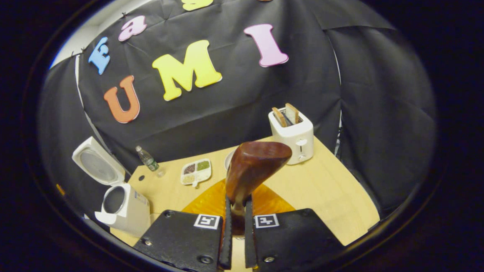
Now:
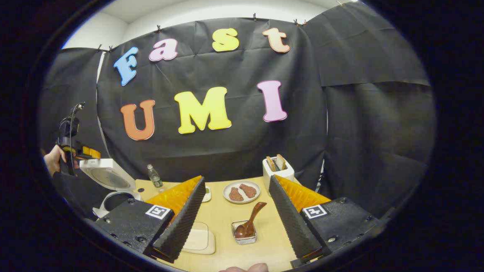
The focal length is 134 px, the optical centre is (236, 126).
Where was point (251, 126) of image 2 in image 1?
[246, 74]
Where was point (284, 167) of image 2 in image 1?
[298, 120]
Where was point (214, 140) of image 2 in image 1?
[206, 100]
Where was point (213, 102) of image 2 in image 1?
[195, 58]
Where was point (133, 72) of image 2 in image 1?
[107, 58]
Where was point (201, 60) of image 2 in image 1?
[173, 23]
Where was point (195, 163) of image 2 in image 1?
[191, 132]
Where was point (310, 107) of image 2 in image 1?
[314, 50]
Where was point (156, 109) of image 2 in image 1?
[137, 83]
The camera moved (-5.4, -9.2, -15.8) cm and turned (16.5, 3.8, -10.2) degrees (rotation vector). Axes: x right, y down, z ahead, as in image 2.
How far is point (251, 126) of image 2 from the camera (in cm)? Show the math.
In image 1: (246, 74)
Lens distortion: too large to triangulate
Depth ≈ 88.6 cm
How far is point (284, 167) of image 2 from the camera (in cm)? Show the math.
In image 1: (298, 120)
Lens distortion: too large to triangulate
Depth ≈ 60.9 cm
